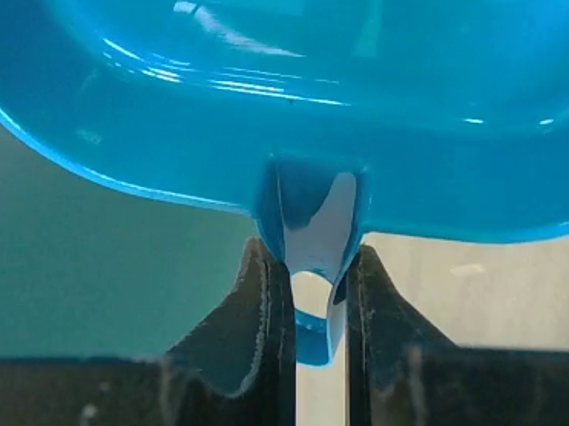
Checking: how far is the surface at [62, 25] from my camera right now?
111 millimetres
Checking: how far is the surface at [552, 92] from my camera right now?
100 millimetres
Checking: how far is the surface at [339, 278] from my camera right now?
129 millimetres
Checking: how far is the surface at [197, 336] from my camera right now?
90 millimetres
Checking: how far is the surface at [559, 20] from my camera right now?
93 millimetres
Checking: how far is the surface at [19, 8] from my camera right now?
102 millimetres
